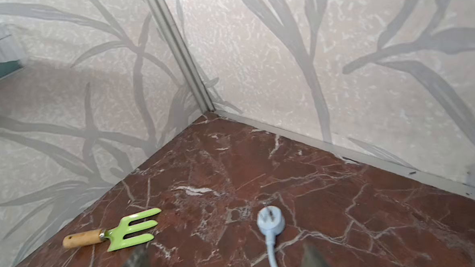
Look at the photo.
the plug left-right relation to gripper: Right.
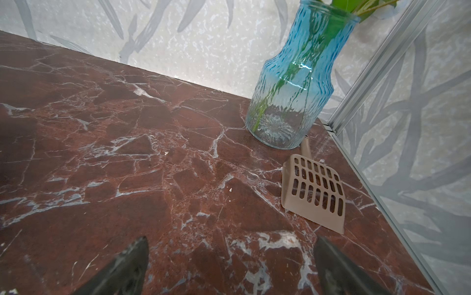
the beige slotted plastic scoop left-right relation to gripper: Right.
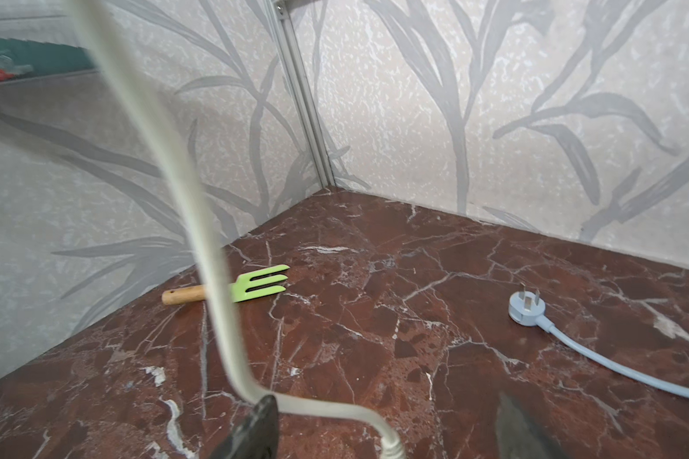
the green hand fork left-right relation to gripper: Left.
